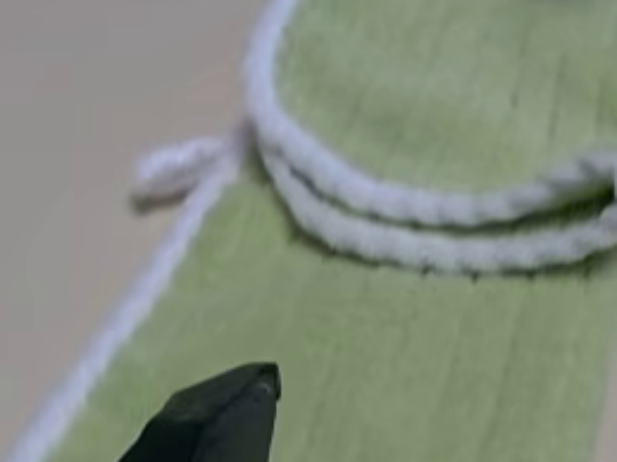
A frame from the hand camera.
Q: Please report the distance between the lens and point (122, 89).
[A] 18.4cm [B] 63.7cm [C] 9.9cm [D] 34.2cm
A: [D]
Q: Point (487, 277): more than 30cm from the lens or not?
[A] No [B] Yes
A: [A]
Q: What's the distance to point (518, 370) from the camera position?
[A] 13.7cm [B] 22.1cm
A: [B]
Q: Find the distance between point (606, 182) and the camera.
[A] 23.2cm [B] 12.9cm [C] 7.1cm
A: [A]
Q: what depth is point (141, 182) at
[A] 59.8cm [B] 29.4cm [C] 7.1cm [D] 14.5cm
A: [B]
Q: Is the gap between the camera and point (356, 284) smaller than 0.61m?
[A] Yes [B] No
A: [A]
